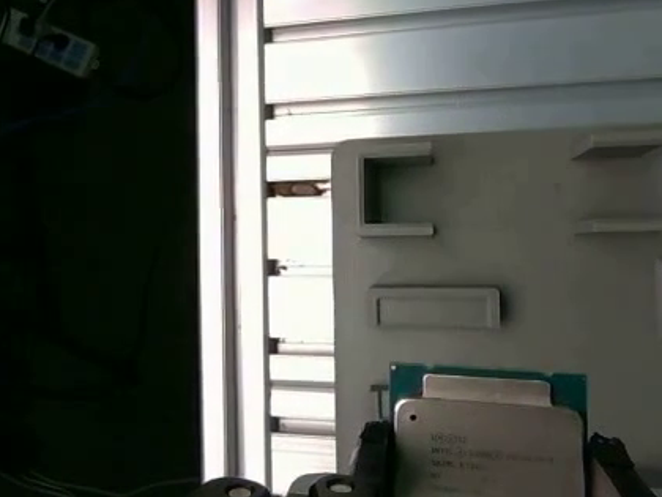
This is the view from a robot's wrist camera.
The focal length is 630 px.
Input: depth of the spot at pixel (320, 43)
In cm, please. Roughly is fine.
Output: 31 cm
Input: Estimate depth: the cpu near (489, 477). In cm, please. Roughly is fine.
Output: 15 cm
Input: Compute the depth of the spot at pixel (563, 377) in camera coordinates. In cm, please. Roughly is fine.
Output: 17 cm
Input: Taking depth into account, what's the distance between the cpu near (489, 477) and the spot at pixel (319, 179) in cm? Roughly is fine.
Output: 19 cm
